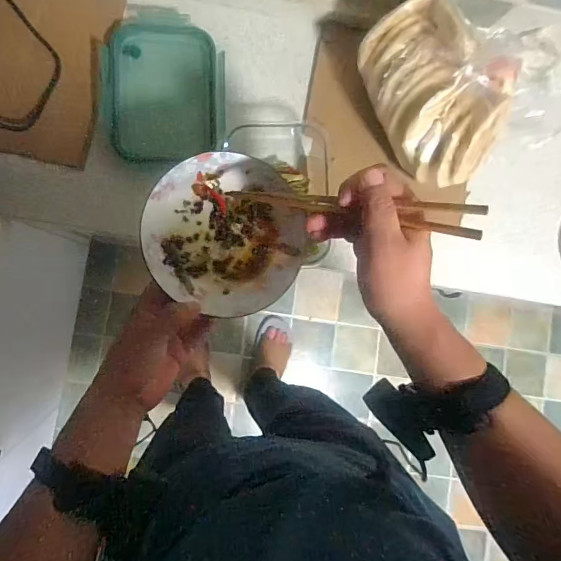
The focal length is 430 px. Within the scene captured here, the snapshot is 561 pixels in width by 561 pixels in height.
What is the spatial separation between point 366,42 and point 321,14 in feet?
0.335

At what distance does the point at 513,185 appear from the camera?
0.718 metres

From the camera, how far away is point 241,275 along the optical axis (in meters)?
0.487

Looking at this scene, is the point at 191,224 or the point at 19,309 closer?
the point at 191,224

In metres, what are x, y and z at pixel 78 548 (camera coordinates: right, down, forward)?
(-0.185, 0.239, 0.382)

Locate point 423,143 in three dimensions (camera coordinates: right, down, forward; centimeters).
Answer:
(17.9, -18.1, 58.1)

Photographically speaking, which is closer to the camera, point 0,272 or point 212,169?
point 212,169

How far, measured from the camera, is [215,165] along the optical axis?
463 millimetres

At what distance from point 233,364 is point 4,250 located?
0.926 m

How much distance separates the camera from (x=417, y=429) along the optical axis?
413mm

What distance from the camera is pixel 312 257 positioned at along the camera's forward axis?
0.586 m

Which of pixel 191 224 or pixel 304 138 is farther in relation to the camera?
pixel 304 138

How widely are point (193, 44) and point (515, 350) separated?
1.529 meters

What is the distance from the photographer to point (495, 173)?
0.704 m

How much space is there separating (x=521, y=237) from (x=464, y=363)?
0.442 meters

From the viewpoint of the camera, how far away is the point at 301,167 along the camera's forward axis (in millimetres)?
634

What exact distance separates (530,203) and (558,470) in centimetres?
46.0

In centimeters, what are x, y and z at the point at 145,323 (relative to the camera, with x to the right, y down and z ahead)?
(-14.3, 4.3, 43.5)

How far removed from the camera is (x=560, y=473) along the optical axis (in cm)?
38.6

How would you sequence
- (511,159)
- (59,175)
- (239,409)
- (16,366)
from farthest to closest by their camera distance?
(239,409) → (16,366) → (511,159) → (59,175)

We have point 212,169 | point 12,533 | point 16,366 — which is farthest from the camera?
point 16,366

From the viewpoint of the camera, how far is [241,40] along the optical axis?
61.5 cm

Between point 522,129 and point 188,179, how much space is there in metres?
0.503
